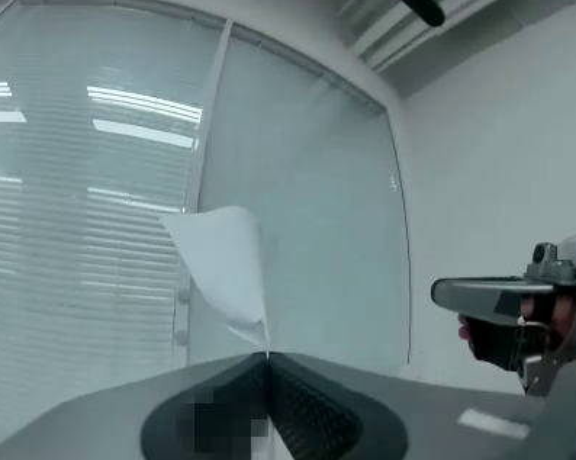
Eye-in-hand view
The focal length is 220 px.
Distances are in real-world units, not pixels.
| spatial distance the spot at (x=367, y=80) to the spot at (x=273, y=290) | 147 cm. |
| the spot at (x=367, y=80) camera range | 130 cm. |
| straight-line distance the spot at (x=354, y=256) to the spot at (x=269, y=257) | 40 cm. |
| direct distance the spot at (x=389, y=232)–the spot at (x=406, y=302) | 38 cm. |
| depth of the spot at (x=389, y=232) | 108 cm. |
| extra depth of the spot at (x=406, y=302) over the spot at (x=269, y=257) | 35 cm. |
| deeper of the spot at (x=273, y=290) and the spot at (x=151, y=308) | The spot at (x=273, y=290). |
